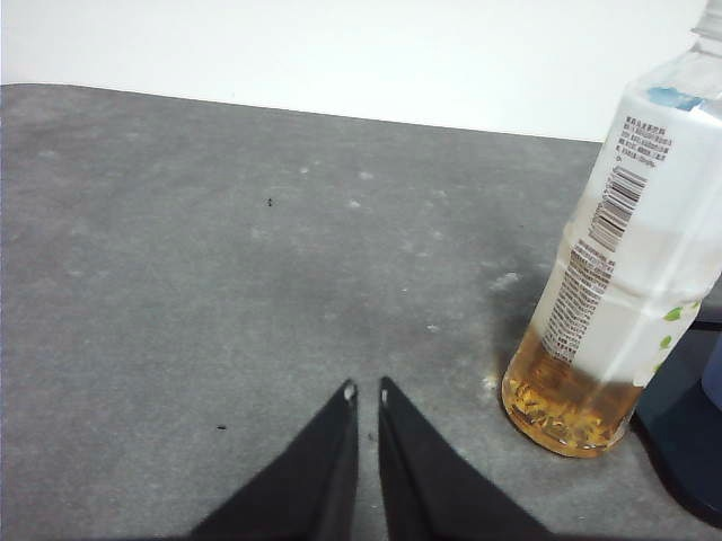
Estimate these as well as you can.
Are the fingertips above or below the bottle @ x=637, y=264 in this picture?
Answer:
Below.
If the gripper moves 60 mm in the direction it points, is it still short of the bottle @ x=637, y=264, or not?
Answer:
Yes.
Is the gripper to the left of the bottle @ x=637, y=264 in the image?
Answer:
Yes.
